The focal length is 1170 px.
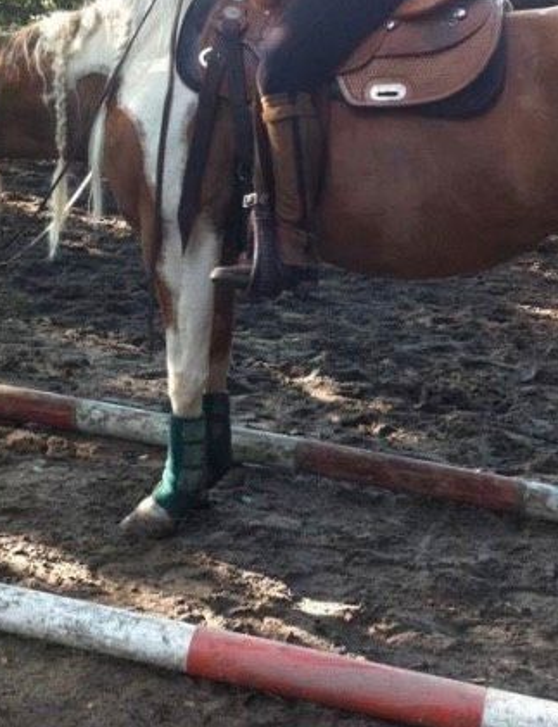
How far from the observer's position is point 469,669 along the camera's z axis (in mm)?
3377

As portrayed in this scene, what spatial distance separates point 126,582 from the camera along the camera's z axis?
12.4 ft

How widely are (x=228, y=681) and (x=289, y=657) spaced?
18cm

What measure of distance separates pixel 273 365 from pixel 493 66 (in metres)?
2.90

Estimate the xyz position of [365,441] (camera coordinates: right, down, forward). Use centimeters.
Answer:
(38, 33, 518)

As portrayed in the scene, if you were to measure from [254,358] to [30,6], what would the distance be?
8.42 metres

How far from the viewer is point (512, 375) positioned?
6.12m

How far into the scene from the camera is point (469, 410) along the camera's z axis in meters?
5.61

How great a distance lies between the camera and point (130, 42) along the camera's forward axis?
13.0 ft

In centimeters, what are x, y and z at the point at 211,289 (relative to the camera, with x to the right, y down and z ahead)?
(-23, -26, 403)

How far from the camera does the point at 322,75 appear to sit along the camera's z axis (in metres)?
3.56

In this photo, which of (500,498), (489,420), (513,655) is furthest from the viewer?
(489,420)

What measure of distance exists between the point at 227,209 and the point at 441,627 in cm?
150

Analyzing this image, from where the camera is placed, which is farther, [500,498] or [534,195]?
[500,498]

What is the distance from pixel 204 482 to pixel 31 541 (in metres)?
0.63

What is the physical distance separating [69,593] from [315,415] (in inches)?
77.8

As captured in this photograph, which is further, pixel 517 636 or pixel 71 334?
pixel 71 334

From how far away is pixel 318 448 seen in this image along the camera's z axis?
4.54m

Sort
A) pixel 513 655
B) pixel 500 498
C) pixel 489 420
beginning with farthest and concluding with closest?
pixel 489 420
pixel 500 498
pixel 513 655

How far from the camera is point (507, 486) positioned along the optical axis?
4296 mm

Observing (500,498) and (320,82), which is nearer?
(320,82)

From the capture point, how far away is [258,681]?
2.97 meters

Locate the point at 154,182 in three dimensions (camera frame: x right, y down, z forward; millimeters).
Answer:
(-417, -608, 3890)
